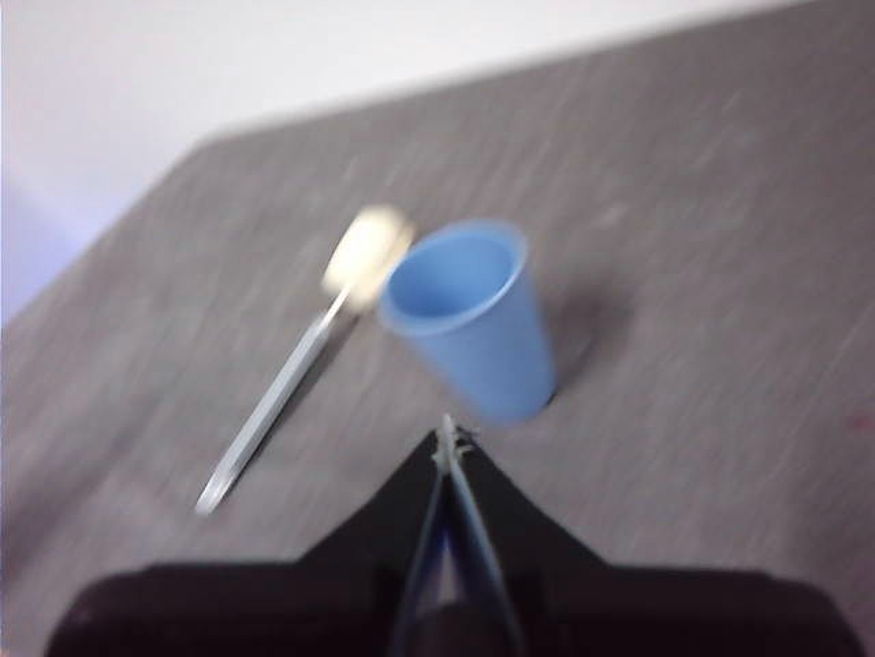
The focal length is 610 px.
> Of the left or right border of the picture, which does the brush at 302,367 sit away from?
right
> In the camera image, which one lacks the other on its left side: the brush at 302,367 or the cup at 470,316?
the brush
